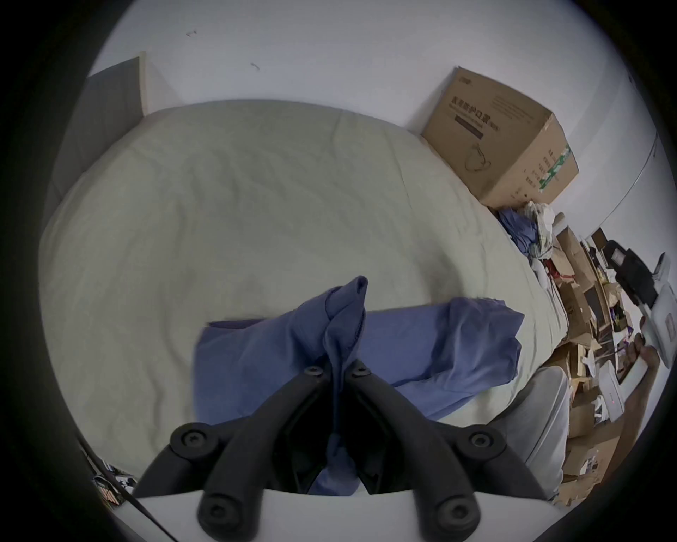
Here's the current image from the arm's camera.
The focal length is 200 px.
Question: Give me the depth of point (348, 257).
Answer: 0.293 m

Question: Which is nearer to the camera, would you say: point (442, 403) or point (324, 379)?
Answer: point (324, 379)

Question: For my depth test, please say which of point (262, 127) and point (226, 318) is the farther object.
Answer: point (262, 127)

Question: What is the distance between the camera and point (232, 385)?
Answer: 0.157 m

